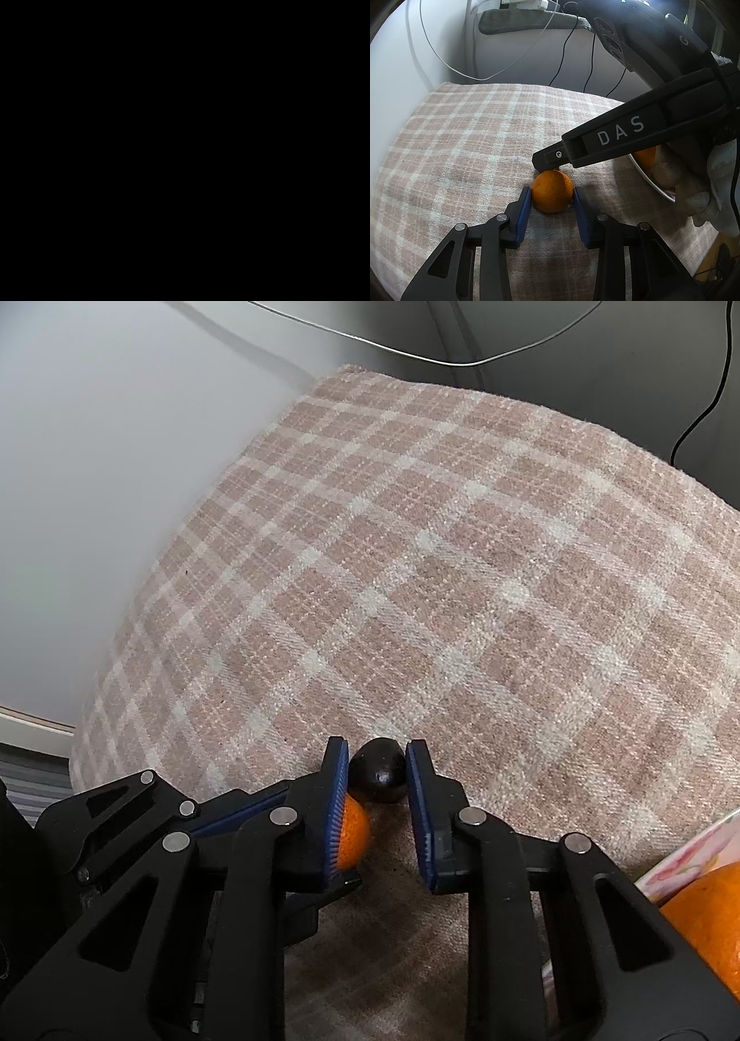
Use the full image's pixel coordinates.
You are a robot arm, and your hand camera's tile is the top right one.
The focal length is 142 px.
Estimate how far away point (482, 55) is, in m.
0.326
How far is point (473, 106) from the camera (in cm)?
20.0
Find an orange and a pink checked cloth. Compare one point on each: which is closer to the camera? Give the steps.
Orange: at (551, 191), depth ≈ 10.6 cm
Pink checked cloth: at (462, 139), depth ≈ 15.4 cm
Compare the depths: 10.6 < 15.4
Answer: orange
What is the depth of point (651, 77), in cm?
6.8
